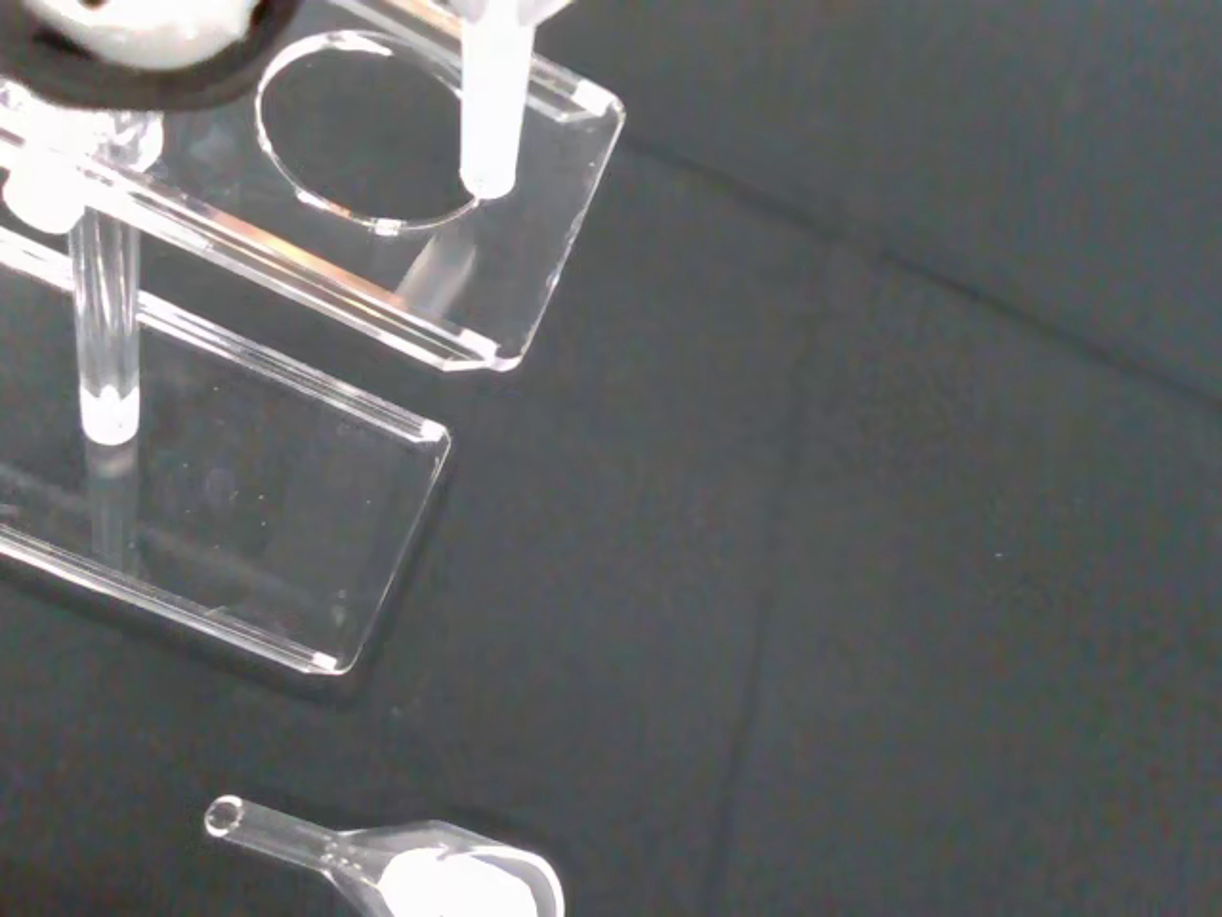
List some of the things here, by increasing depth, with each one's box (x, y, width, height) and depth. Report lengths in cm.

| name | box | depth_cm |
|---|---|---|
| clear plastic tube | [69, 210, 70, 237] | 28.5 |
| clear plastic funnel | [204, 797, 361, 120] | 35.1 |
| clear acrylic rack | [0, 0, 622, 674] | 37.9 |

